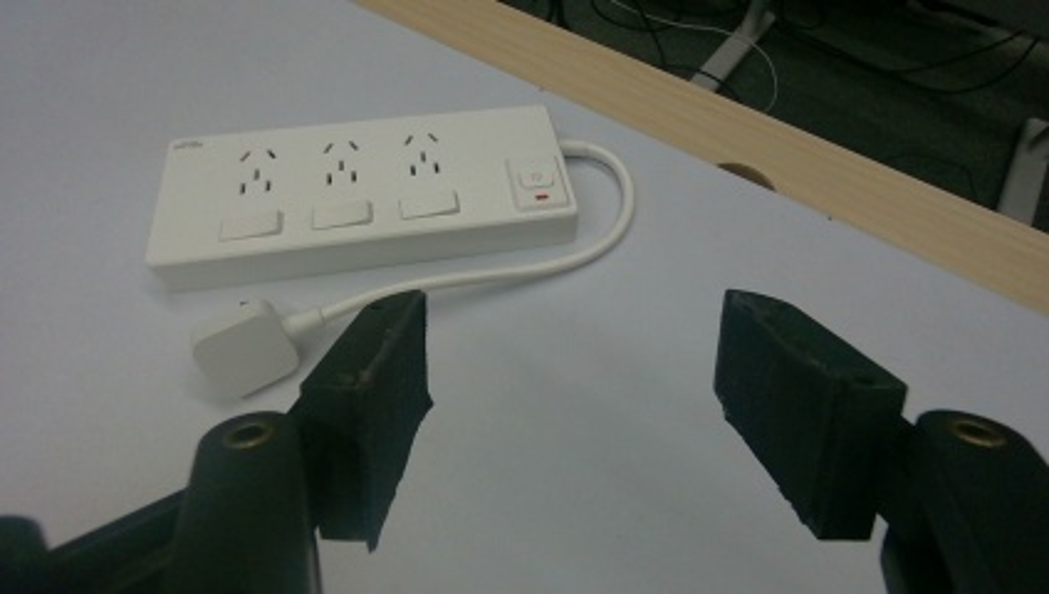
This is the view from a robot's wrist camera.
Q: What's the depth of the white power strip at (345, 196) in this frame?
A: About 27.9 cm.
